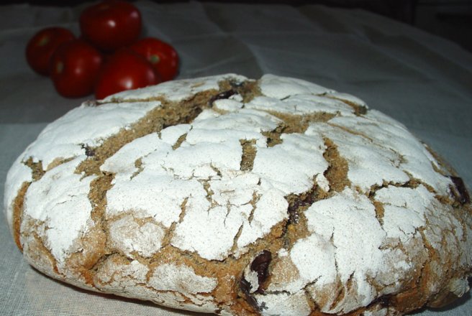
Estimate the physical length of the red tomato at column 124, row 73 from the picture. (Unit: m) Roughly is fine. 0.06 m
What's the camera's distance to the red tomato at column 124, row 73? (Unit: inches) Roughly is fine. 27 in
